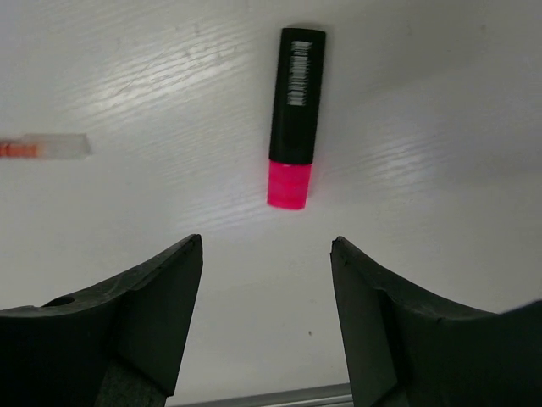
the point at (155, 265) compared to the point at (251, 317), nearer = the point at (155, 265)
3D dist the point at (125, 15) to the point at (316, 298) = 23 cm
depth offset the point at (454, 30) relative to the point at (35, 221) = -8 cm
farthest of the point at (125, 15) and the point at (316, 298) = the point at (316, 298)
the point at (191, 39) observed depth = 18 cm
